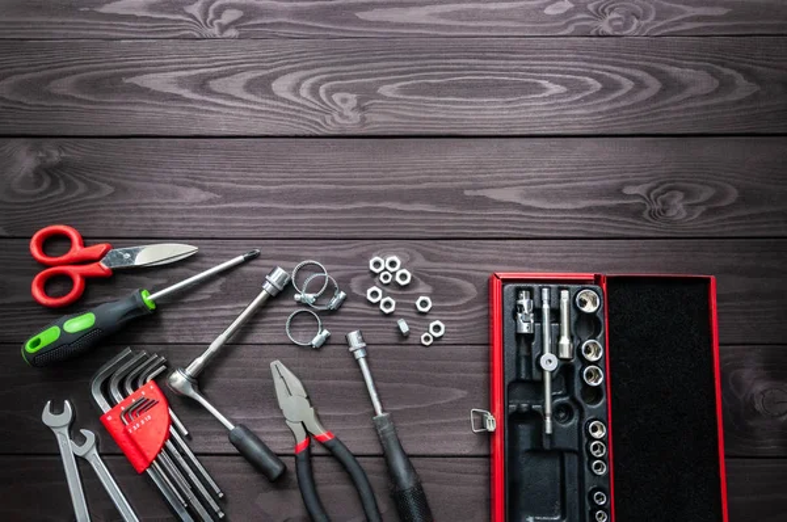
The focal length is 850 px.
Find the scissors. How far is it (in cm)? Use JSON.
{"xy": [95, 268], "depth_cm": 69.8}
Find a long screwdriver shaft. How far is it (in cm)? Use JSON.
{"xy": [203, 274], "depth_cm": 69.8}
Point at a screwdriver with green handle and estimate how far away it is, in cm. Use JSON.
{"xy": [104, 320], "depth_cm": 67.4}
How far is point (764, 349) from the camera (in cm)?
69.8
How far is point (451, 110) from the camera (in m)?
0.724
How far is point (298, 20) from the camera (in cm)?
73.4
